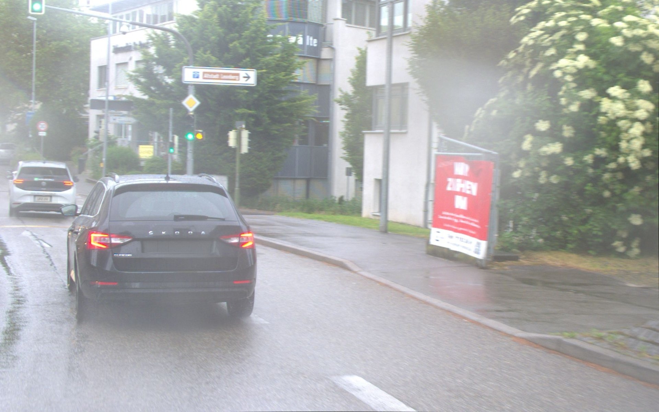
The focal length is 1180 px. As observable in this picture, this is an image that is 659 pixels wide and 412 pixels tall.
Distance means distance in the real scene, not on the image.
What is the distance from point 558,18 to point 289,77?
105ft

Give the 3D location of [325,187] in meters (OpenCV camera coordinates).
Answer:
(-0.07, -0.78, 64.04)

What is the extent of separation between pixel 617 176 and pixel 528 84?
276 cm

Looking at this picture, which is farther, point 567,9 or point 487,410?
point 567,9

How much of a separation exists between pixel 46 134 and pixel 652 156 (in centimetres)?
6353

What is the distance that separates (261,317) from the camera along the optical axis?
10.8 metres

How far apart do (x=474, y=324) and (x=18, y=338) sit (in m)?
4.69

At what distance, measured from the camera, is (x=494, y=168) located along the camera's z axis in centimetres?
1807

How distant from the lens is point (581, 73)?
20.4m

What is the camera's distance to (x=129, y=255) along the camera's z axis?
34.7 ft

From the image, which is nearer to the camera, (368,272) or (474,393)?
(474,393)

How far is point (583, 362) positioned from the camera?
962cm

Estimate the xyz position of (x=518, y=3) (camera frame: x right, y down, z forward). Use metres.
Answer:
(3.84, -3.94, 23.57)

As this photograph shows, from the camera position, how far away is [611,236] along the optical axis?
20307 millimetres

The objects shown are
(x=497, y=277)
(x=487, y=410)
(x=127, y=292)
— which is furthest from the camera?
(x=497, y=277)

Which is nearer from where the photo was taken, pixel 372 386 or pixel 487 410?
pixel 487 410

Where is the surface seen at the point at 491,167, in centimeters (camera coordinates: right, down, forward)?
(253, -52, 1814)

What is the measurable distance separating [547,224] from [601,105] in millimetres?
2264

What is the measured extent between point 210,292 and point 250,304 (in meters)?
0.39

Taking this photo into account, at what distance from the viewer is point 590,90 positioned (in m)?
21.2

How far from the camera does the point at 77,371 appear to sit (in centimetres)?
1028

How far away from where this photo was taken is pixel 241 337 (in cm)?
1083

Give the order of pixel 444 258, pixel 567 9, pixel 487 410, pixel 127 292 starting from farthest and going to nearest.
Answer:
pixel 567 9
pixel 444 258
pixel 127 292
pixel 487 410
